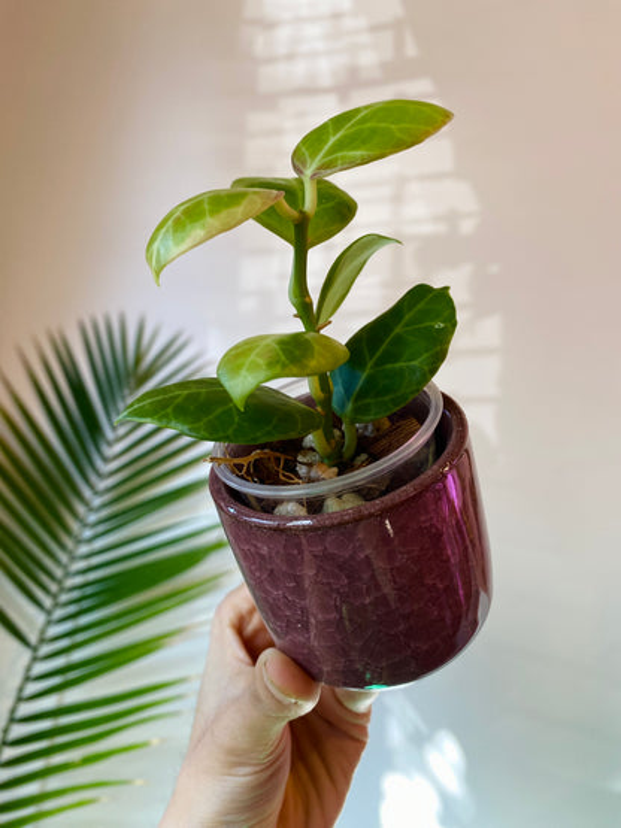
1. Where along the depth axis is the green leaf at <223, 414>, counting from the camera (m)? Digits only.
0.327
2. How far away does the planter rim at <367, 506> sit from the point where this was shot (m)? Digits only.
0.319
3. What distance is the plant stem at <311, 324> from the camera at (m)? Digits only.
0.337
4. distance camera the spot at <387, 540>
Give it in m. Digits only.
0.323
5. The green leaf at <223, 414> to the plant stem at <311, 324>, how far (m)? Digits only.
0.039
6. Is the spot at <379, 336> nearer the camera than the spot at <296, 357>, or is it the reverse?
spot at <296, 357>
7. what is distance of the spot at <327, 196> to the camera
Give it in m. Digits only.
0.352
